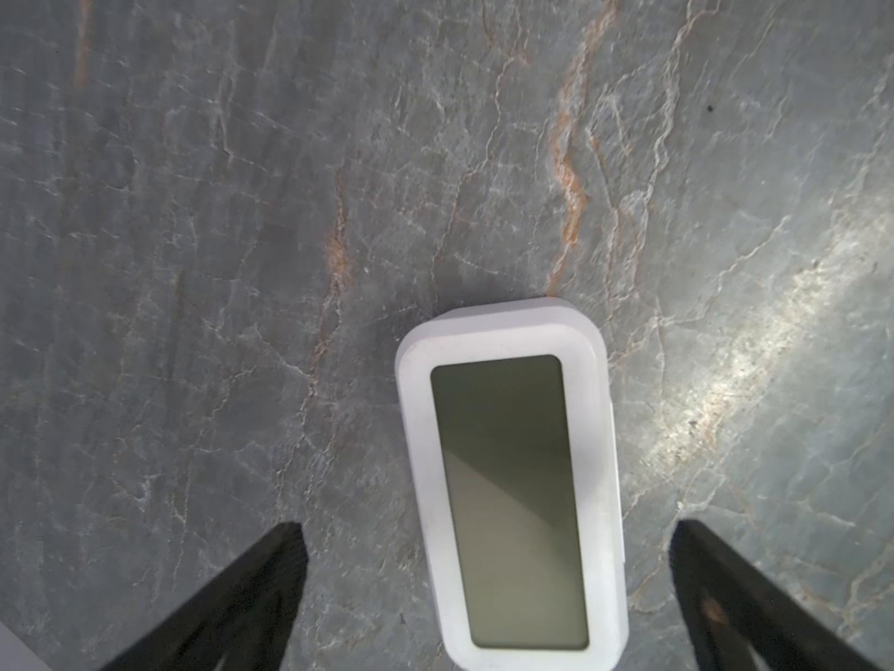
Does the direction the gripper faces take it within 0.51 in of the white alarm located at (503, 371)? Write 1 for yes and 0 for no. 0
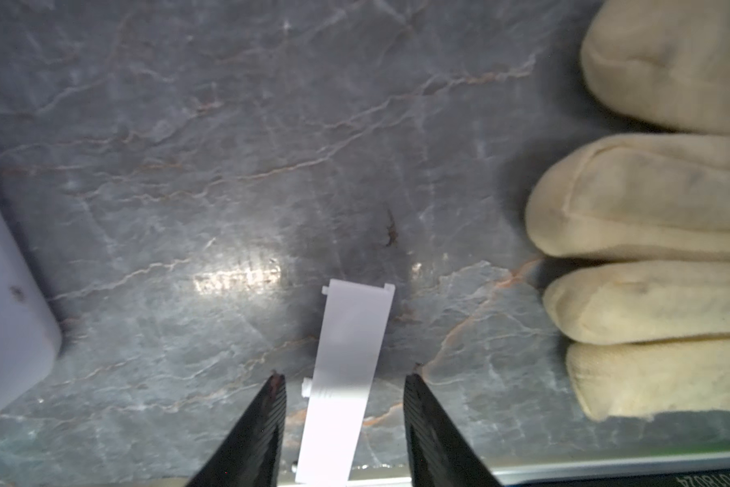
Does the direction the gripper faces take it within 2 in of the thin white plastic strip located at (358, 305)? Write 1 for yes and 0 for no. 1
